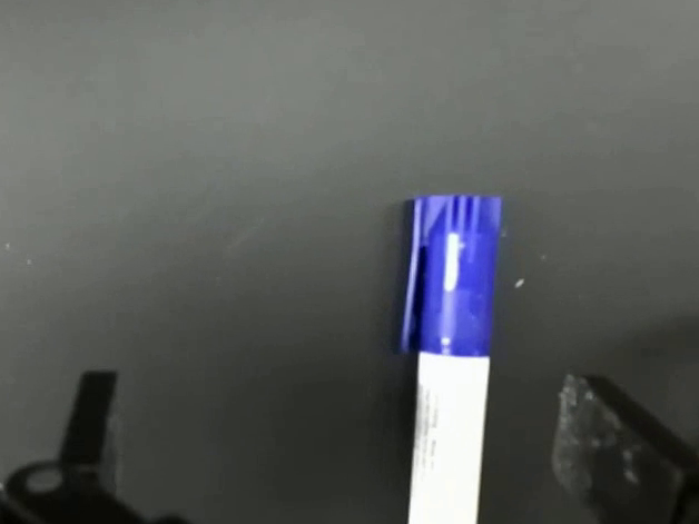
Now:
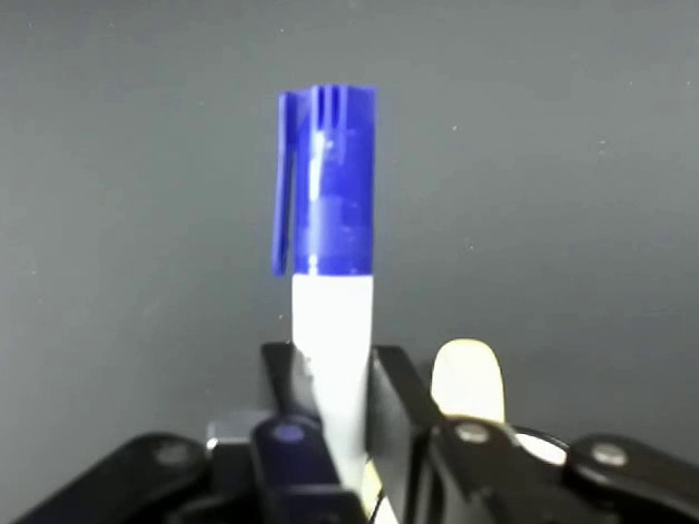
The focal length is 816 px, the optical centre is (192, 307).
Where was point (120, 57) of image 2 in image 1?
out of view
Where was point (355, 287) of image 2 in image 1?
moved
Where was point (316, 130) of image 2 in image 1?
moved
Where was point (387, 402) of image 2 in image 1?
on the gripper
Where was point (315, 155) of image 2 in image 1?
moved
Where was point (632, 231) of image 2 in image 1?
out of view
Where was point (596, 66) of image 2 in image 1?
out of view
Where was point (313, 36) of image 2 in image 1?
out of view
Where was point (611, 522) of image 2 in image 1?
on the gripper
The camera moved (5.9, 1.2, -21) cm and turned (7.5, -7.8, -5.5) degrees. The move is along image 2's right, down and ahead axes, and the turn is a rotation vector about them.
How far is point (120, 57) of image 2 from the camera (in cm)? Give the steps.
Same point in image 1: out of view, so can't triangulate
Depth ~ 41.1 cm
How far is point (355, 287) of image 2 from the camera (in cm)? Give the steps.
Same point in image 1: it moved, so can't triangulate
Depth ~ 16.2 cm
